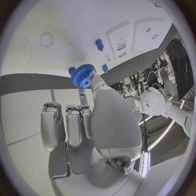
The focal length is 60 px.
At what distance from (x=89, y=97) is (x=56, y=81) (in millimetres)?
940

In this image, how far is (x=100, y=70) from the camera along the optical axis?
23.9 cm

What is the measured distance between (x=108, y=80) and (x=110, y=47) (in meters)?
0.317

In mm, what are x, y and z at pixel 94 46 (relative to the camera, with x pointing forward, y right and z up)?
(114, -9, 98)

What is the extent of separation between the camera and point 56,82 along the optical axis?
0.185 m

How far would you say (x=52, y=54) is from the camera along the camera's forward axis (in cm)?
7.9

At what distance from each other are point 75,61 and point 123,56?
165 millimetres

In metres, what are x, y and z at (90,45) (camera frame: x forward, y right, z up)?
(0.108, -0.016, 0.096)

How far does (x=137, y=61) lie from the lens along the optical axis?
0.828ft

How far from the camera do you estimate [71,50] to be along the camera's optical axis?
0.099m

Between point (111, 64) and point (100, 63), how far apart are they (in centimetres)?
5.7

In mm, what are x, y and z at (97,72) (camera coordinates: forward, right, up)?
(248, -1, 94)

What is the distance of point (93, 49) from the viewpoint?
0.392ft

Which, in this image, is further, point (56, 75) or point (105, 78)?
point (105, 78)

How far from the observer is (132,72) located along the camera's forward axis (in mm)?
436

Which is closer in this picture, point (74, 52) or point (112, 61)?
point (74, 52)

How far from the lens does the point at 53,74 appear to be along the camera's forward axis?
140mm

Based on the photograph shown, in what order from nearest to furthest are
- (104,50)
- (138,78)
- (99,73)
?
(104,50), (99,73), (138,78)

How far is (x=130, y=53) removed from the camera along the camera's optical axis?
165mm

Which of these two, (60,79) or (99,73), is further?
(99,73)

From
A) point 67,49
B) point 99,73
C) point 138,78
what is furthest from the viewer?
point 138,78

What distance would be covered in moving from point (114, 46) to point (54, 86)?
0.261 meters

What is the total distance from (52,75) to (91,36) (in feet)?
0.485
